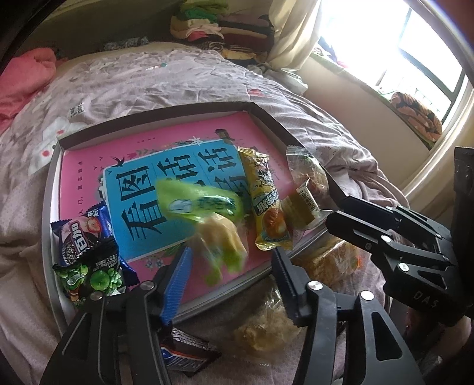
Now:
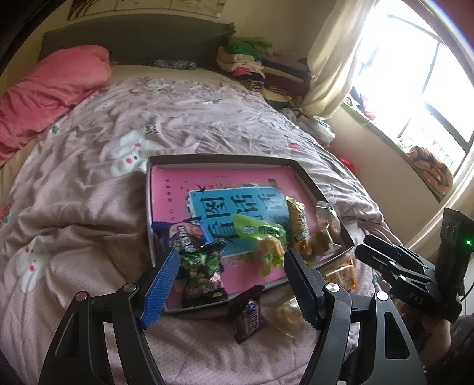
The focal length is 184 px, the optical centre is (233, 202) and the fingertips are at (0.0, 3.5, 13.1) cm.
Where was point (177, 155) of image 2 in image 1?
[89, 128]
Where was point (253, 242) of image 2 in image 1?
[189, 225]
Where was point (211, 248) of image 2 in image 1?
[95, 255]
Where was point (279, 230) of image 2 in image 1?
[232, 201]
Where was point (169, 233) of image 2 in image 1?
[61, 236]
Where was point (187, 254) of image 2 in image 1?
[66, 269]
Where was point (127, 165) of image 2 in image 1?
[43, 158]
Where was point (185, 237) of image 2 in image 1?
[79, 238]
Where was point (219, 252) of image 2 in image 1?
[107, 259]
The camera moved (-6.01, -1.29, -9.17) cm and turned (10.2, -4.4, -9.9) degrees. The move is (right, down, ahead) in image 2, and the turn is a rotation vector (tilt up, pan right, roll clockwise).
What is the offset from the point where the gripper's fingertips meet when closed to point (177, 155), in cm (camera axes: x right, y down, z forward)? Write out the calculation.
Same point in image 1: (89, 128)
Lens distortion: too large to triangulate
Depth by eye ≈ 28.3 cm
Right of the camera ≈ -9.2 cm
Down from the camera ≈ -7.7 cm
From the fingertips = (right, down, depth) − fingertips = (-9.2, -7.7, 28.3) − (0.0, 3.5, 13.1) = (-9.2, -11.2, 15.2) cm
Between the fingers? no
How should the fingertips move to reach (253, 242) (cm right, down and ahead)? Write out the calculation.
Same point in image 1: (189, 225)
Lens distortion: small
Without the rotation = (189, 225) rotated by (-10.2, 4.4, 9.9) degrees = (196, 252)
Shift in x = 196 − 253 = -57 px
Pixels from centre = 196 − 233 = -37 px
Depth = (focal length × move right − pixels from centre × move ahead) ÷ shift = (184 × (-6.01) − (-37) × (-9.17)) ÷ (-57) = (-1105.84 − 339.29) ÷ (-57) = -1445.13 ÷ (-57) = 25.4 cm
Right of the camera = (x − centre x) × depth ÷ focal length = (253 − 233) × 25.4 ÷ 184 = 2.8 cm
Down from the camera = (y − centre y) × depth ÷ focal length = (242 − 202) × 25.4 ÷ 184 = 5.5 cm
From the fingertips = (right, down, depth) − fingertips = (2.8, 5.5, 25.4) − (0.0, 3.5, 13.1) = (2.8, 2.0, 12.3) cm
Between the fingers? no
